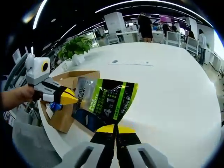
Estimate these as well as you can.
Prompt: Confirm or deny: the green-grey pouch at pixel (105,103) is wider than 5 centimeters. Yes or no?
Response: yes

